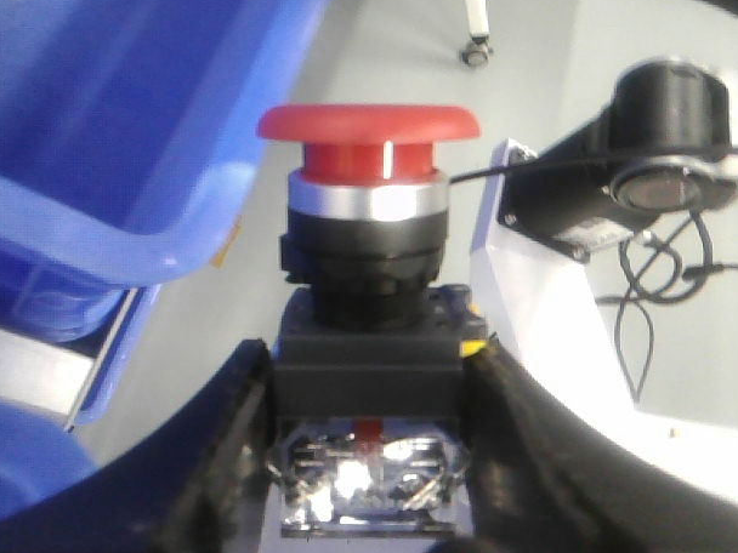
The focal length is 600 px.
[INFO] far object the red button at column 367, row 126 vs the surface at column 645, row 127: The surface at column 645, row 127.
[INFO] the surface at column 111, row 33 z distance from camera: 13.8in.
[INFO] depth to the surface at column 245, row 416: 3.4in.
